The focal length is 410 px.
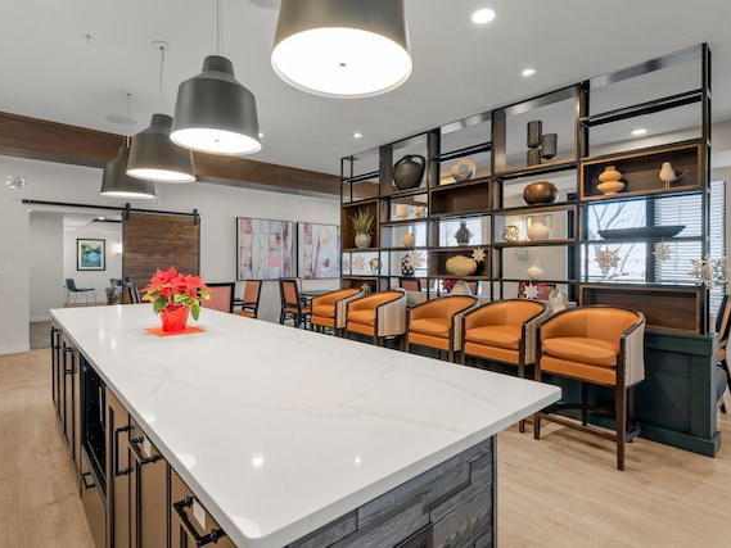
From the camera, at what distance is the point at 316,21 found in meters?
1.05

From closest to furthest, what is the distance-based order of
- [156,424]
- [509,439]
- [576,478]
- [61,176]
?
[156,424] → [576,478] → [509,439] → [61,176]

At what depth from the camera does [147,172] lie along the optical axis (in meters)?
2.62

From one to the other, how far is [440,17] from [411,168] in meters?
2.12

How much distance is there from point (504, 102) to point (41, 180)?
6096mm

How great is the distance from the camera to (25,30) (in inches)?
110

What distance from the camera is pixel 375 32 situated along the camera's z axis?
1059mm

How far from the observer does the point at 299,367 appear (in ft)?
4.95

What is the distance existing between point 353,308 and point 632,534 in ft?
10.8

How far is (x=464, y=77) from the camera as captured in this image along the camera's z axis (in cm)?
354

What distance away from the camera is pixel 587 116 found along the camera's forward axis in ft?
11.4

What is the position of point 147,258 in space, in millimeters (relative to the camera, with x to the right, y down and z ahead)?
(-3402, -239, 6405)

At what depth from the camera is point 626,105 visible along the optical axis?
162 inches

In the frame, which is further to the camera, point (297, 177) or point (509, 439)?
point (297, 177)

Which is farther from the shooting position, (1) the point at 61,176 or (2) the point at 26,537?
(1) the point at 61,176

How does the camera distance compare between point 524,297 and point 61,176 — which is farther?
point 61,176

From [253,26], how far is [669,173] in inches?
122

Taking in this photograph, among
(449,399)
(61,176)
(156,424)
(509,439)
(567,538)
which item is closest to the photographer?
(156,424)

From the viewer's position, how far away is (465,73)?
11.4 feet

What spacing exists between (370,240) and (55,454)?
3.82m

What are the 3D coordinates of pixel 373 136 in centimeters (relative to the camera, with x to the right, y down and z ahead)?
(9, -171, 513)

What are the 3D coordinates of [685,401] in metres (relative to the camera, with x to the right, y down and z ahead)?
(2.20, 0.88, 2.85)

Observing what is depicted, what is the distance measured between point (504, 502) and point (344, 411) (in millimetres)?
1609
